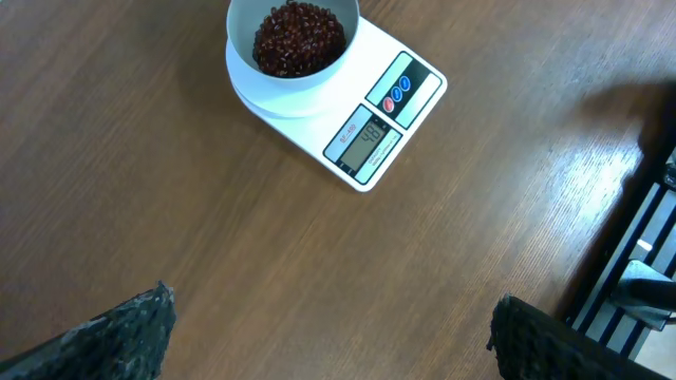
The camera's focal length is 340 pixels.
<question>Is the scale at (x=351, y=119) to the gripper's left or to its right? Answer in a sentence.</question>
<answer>To line up with the scale, the gripper must shift right.</answer>
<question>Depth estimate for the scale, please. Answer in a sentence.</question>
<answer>In camera coordinates, the scale has a depth of 0.354 m.</answer>
